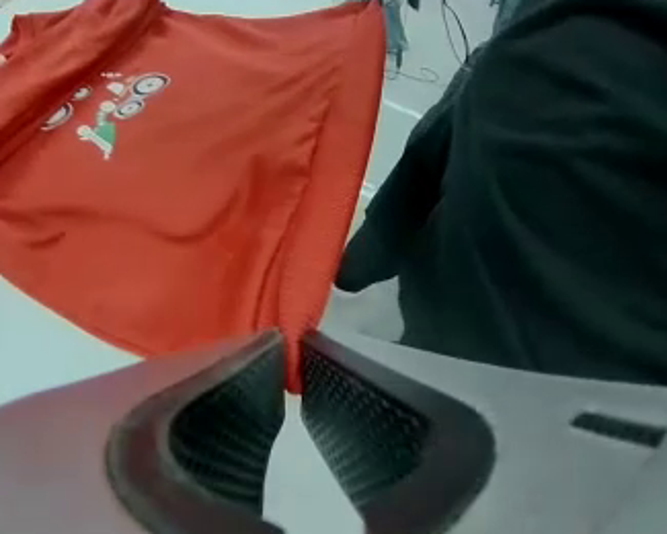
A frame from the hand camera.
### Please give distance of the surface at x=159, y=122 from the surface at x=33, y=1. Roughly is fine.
~50 cm

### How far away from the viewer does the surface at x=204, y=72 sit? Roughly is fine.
It's about 25 cm away.

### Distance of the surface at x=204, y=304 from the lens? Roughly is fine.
Looks like 19 cm.

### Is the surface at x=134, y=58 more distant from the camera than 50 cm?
no

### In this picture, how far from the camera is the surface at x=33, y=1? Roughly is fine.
Maybe 26 cm.

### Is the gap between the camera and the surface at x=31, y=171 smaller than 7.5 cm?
no

